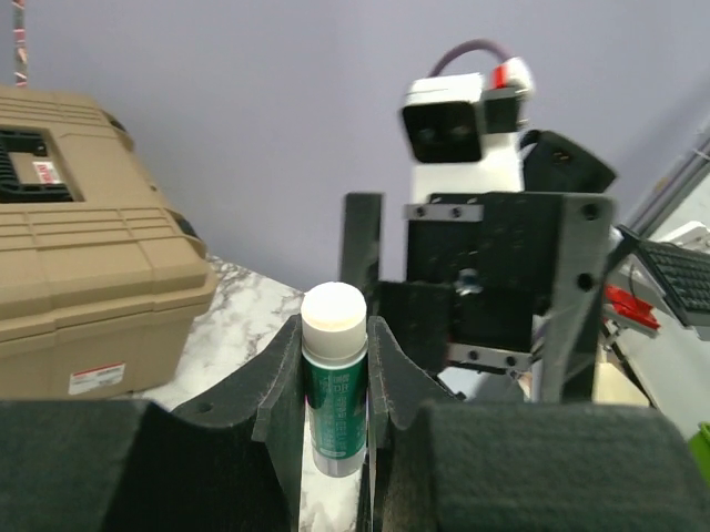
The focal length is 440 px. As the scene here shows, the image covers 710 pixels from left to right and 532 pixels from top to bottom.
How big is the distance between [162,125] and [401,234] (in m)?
0.46

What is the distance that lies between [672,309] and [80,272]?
28.79 inches

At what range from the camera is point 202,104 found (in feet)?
2.36

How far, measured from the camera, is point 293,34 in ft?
2.12

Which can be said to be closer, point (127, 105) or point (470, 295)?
point (470, 295)

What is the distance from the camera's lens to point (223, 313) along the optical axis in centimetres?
73.1

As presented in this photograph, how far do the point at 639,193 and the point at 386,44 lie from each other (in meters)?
0.48

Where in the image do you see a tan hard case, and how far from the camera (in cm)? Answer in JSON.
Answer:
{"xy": [77, 276], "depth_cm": 39.4}

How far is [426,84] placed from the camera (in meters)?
0.23

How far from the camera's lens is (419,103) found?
0.22m

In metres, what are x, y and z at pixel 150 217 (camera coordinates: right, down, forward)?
(-0.239, -0.061, 0.495)

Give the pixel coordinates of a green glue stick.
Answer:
(333, 388)

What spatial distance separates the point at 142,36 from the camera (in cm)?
67.2

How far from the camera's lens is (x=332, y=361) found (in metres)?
0.11

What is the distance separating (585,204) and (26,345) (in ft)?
1.46

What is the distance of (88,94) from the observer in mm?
666

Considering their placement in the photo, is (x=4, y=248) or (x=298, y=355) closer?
(x=298, y=355)

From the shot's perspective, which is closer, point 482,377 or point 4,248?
point 4,248

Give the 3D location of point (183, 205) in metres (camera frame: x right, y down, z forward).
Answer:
(-0.334, -0.125, 0.826)
